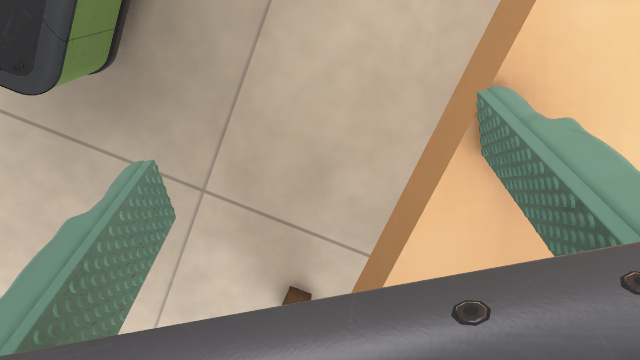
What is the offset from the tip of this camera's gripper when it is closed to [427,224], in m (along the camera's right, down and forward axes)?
(0.040, 0.024, 0.011)

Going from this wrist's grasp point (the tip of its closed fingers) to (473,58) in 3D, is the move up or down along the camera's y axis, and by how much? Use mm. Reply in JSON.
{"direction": "up", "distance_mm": 39}

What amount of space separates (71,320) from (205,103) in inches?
36.38

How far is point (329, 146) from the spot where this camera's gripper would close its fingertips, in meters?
0.845

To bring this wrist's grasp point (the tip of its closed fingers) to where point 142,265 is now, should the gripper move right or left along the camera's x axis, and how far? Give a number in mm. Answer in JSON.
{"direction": "left", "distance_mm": 52}

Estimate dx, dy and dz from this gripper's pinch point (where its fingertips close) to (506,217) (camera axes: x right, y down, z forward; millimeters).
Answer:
(68, 21, 8)

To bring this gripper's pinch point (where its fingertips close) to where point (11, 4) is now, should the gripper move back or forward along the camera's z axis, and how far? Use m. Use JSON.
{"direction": "forward", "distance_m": 0.516}

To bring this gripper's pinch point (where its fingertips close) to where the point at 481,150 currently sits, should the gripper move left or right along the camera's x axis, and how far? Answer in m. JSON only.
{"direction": "right", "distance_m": 0.055}

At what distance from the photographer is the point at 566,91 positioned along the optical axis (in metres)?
0.176

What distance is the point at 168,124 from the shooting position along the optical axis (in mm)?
1034

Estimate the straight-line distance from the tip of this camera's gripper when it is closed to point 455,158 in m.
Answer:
0.048

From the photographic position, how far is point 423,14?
929 mm

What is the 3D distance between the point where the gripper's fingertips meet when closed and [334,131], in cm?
83.6

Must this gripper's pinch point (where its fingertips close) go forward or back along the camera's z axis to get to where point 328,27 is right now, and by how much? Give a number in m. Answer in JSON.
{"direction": "forward", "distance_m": 0.762}

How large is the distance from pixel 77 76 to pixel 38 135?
0.304m

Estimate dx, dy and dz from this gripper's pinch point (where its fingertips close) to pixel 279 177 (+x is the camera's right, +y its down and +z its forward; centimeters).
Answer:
(-7.9, 0.3, 87.4)

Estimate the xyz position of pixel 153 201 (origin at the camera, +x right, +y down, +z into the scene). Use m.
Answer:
(-0.054, 0.007, 0.176)

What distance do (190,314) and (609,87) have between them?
1.137 metres

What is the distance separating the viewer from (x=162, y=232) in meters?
0.180

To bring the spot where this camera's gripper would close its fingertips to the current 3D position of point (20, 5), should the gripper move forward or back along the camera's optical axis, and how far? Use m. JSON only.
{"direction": "forward", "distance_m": 0.515}
